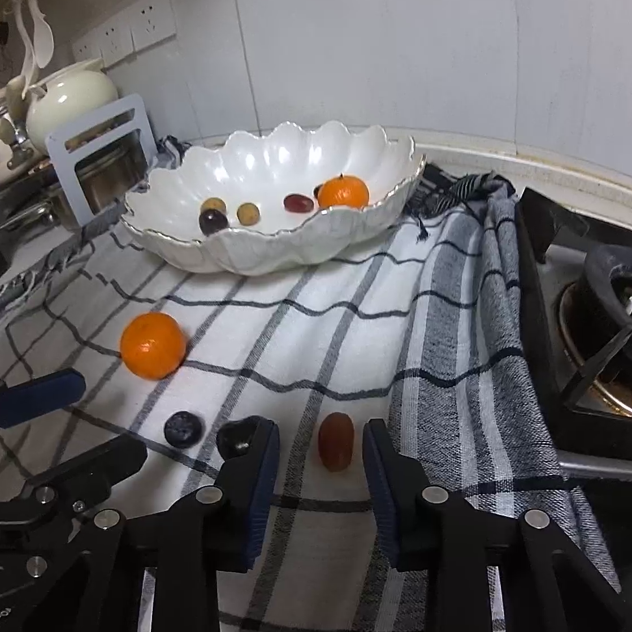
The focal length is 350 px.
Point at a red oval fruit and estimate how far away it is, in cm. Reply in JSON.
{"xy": [335, 439], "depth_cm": 16.2}
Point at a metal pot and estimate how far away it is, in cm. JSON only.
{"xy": [105, 167], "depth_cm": 39.3}
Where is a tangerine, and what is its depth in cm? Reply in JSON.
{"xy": [152, 345], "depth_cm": 19.6}
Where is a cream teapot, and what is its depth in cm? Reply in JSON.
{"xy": [70, 99], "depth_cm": 30.7}
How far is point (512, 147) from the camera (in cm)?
32.5
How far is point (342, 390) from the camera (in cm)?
19.2
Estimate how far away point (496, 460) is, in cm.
13.3
